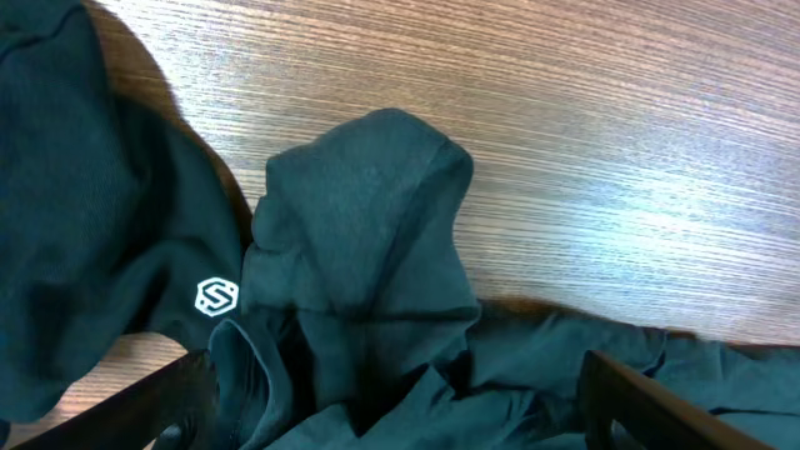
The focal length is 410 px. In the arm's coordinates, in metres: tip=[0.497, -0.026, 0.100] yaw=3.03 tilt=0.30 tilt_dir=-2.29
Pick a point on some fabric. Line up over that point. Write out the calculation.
Fabric: pixel (365, 355)
Where the gripper would land: (363, 260)
Offset right in the picture ≈ 0.001 m
Offset up in the picture ≈ -0.047 m
Picture right, in the arm's axes = (cos(yaw), sin(yaw)) = (cos(3.03), sin(3.03)) = (-0.994, 0.111)
Picture up, in the arm's axes = (-sin(yaw), cos(yaw)) = (-0.111, -0.994)
Move = offset right * picture right + offset up * picture up = 0.001 * (-0.994, 0.111) + (-0.047) * (-0.111, -0.994) = (0.004, 0.047) m
New position = tip + move = (0.497, -0.026) + (0.004, 0.047) = (0.501, 0.021) m
Length of the move = sqrt(0.004^2 + 0.047^2) = 0.047 m
Lined up to begin with (within 0.02 m)? 0.047 >= 0.02, so no
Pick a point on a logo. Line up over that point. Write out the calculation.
Logo: pixel (218, 291)
Where the gripper would land: (363, 260)
Offset right in the picture ≈ -0.062 m
Offset up in the picture ≈ -0.011 m
Picture right, in the arm's axes = (cos(yaw), sin(yaw)) = (cos(3.03), sin(3.03)) = (-0.994, 0.111)
Picture up, in the arm's axes = (-sin(yaw), cos(yaw)) = (-0.111, -0.994)
Move = offset right * picture right + offset up * picture up = -0.062 * (-0.994, 0.111) + (-0.011) * (-0.111, -0.994) = (0.063, 0.004) m
New position = tip + move = (0.497, -0.026) + (0.063, 0.004) = (0.560, -0.022) m
Length of the move = sqrt(0.063^2 + 0.004^2) = 0.063 m
Lined up to begin with (within 0.02 m)? 0.063 >= 0.02, so no
